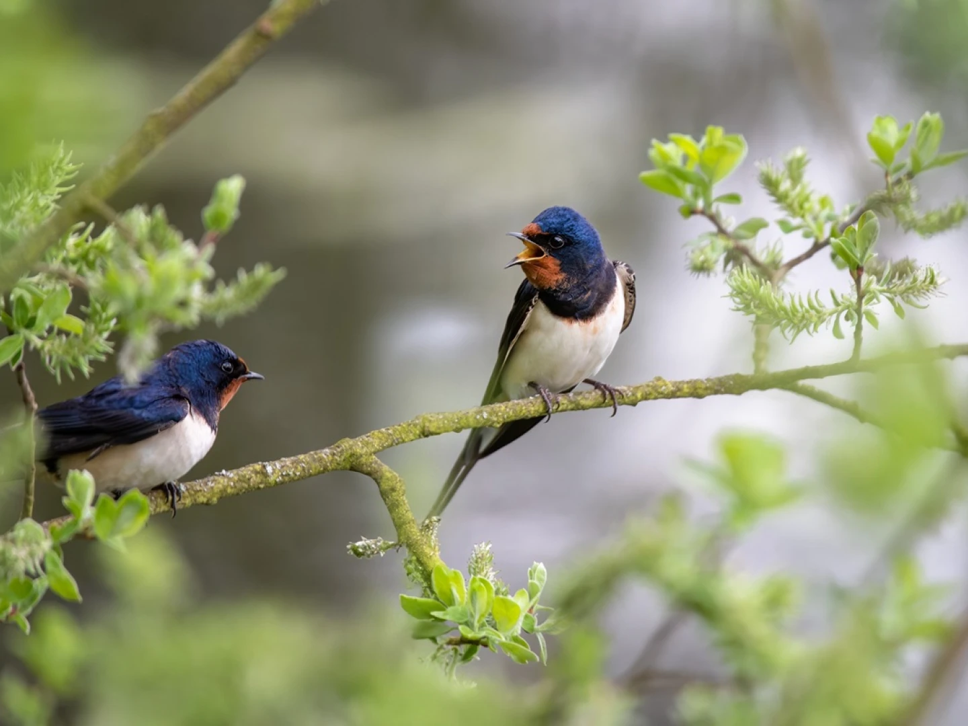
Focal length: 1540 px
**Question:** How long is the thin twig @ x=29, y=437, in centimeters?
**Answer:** 6.5 cm

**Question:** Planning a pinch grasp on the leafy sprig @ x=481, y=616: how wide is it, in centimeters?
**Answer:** 6.0 cm

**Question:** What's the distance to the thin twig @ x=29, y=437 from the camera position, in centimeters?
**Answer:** 58.3 cm

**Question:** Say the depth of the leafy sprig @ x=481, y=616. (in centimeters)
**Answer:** 61.0 cm

